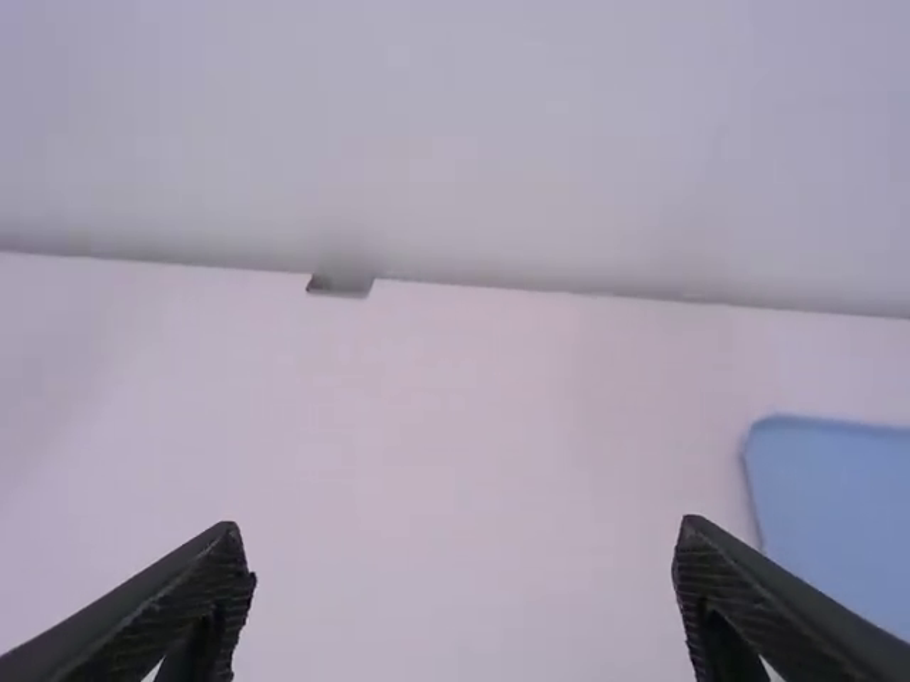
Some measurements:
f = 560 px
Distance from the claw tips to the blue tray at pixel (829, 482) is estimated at 15.9 inches.
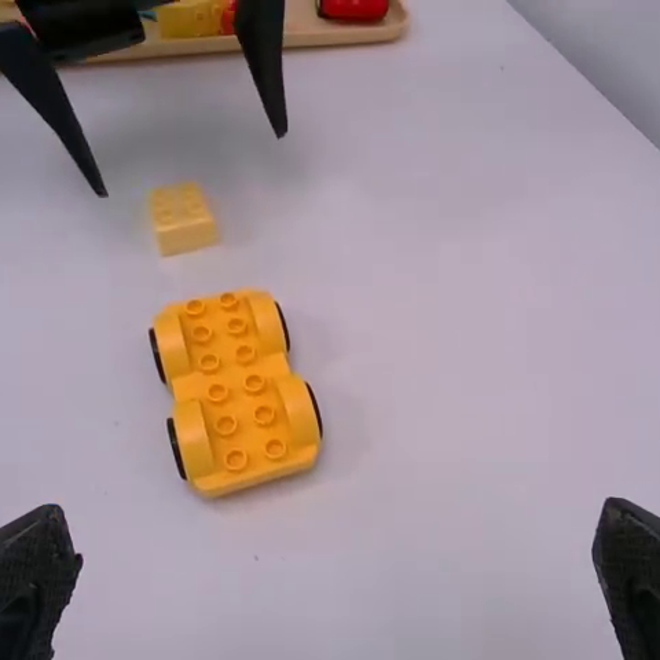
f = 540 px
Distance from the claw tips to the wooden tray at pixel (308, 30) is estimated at 17.6 inches.
